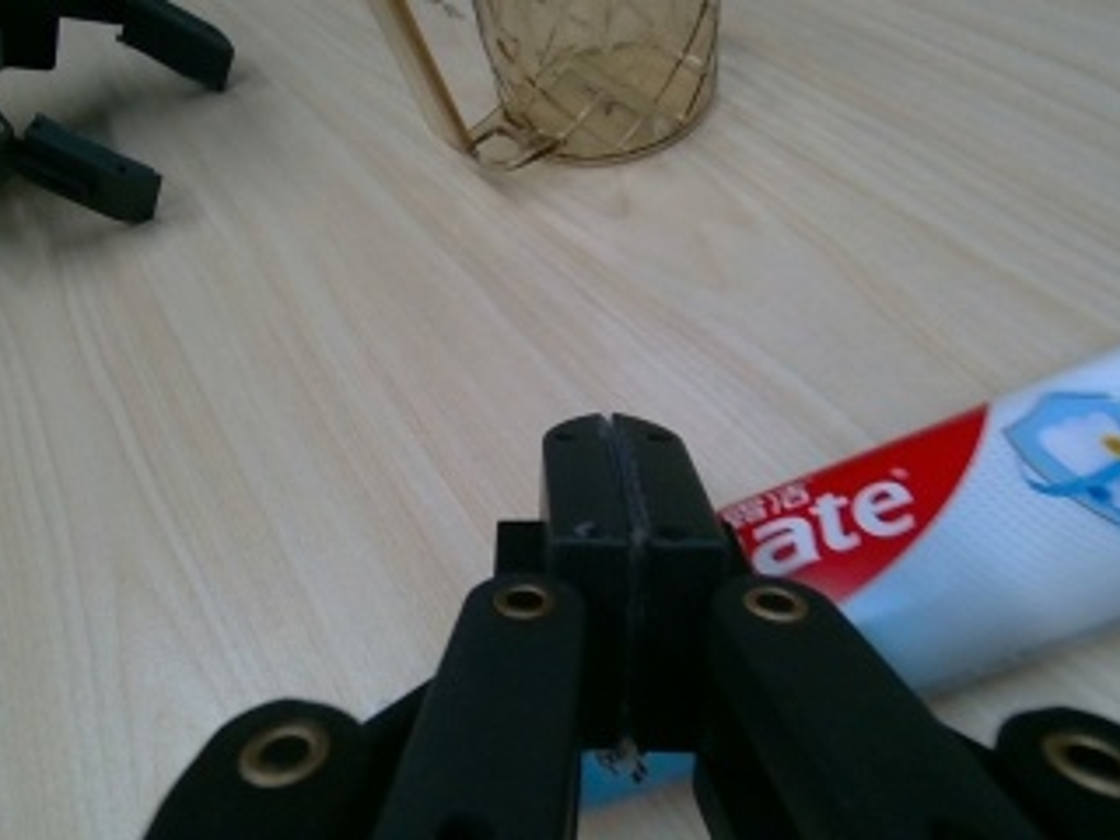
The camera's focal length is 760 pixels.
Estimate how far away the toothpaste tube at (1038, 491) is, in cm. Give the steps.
True size: about 4.0 cm
Edges: (1000, 401), (1095, 623)
Size in the image = sqrt((1095 - 1000)^2 + (623 - 401)^2) = 241 px
Depth = focal length * true size / size in the image = 760 * 4.0 / 241 = 12.6 cm
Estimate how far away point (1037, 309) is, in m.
0.181
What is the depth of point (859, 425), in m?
0.173
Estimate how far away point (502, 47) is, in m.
0.224
